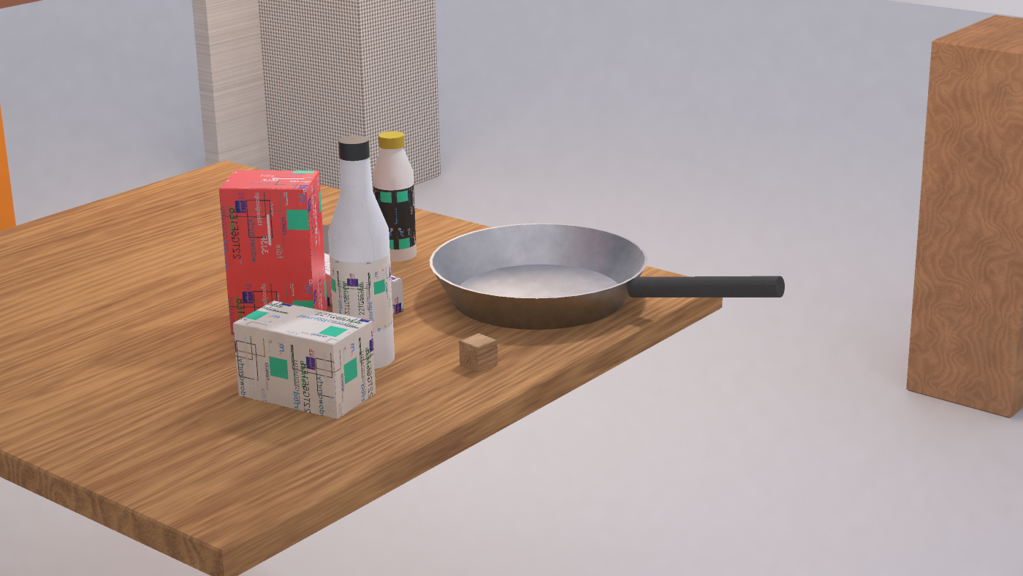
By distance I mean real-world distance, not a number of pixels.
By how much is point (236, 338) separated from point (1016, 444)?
66.50 inches

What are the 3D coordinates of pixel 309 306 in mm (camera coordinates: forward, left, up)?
(1757, 211, -19)

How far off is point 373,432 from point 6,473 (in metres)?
0.336

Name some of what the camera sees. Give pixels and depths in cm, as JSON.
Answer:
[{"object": "box", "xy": [305, 359], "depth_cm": 157.3}, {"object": "bottle", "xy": [361, 250], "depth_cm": 163.9}]

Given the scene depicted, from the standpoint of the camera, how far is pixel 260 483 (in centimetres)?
146.1

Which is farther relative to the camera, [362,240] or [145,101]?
[145,101]

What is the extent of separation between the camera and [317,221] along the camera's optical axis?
1766 millimetres

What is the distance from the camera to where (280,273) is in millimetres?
1746

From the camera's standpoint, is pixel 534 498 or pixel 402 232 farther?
pixel 534 498

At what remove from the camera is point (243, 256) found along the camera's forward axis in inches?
68.64

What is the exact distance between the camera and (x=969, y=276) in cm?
291.5

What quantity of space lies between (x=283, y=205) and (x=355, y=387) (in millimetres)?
233

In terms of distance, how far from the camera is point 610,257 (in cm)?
191.5

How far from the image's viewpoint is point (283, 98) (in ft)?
13.888

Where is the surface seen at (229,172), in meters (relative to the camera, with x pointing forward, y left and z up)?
(2.327, 0.390, 0.160)

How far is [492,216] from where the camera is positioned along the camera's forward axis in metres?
4.031

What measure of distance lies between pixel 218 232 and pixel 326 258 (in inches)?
10.39

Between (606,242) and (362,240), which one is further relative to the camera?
(606,242)
